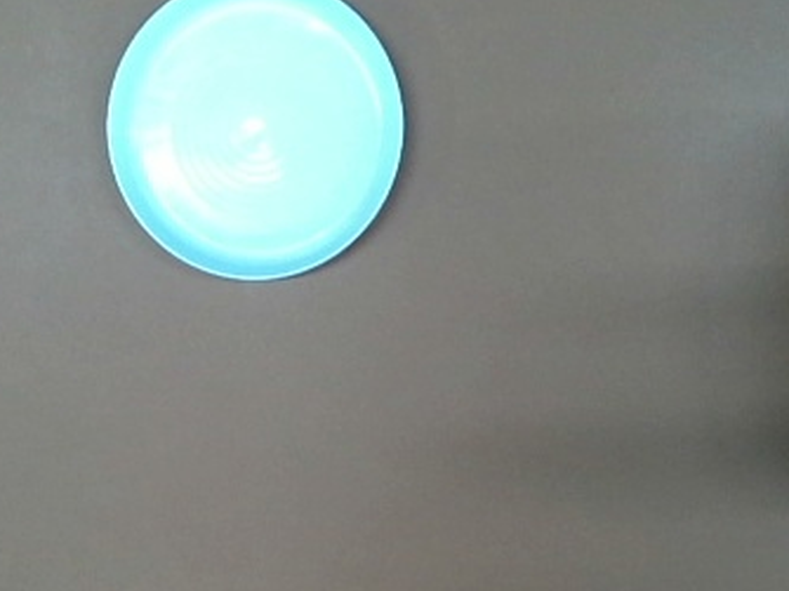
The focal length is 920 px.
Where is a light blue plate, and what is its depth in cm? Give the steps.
Location: (253, 128)
Opposite edges: (149, 20), (361, 231)
Apparent size = sqrt((361 - 149)**2 + (231 - 20)**2) = 299 px
Actual size ~ 18.4 cm
Distance from the camera = focal length * actual size / apparent size = 920 * 18.4 / 299 = 56.6 cm
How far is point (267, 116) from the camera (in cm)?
57.5
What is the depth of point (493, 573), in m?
0.618
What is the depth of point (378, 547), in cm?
62.2
